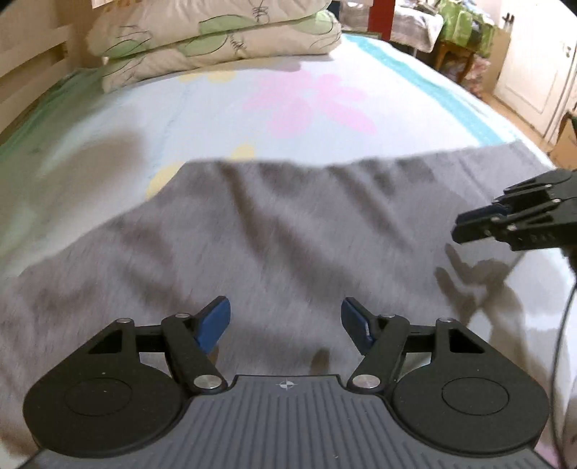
Pixel column 74, row 252 is at a depth of 18.2 cm.
In camera coordinates, pixel column 111, row 142 has a depth of 31.2 cm.
The camera's distance to pixel column 252, row 346 comes out to 15.2 cm.
The extra depth of pixel column 154, row 207 over pixel column 169, row 341 is 14.0 cm.
From where the picture was taken, pixel column 259, row 113 is about 34.7 cm away.
